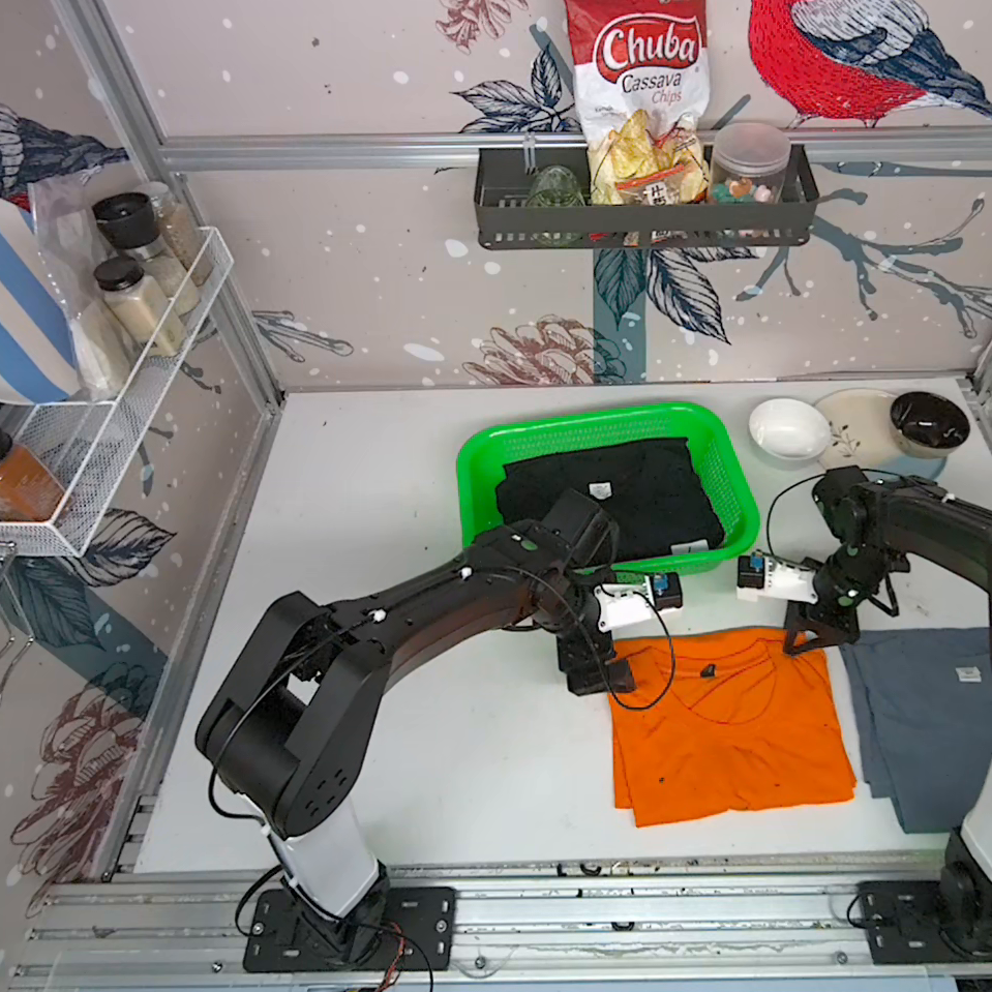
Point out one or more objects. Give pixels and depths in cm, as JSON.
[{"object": "black folded t-shirt", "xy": [651, 500], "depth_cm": 107.6}, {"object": "black bowl", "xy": [925, 424], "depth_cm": 113.0}, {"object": "clear plastic jar", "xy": [751, 155], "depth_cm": 83.9}, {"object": "green glass object", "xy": [557, 183], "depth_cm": 91.6}, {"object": "red cassava chips bag", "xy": [647, 143], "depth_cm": 84.0}, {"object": "white small bowl", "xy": [789, 428], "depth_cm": 113.0}]
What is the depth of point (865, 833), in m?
0.811
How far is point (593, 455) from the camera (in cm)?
107.4
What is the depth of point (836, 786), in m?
0.824
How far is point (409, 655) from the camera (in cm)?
52.9
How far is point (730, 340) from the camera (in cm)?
125.1
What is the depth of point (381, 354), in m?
1.230
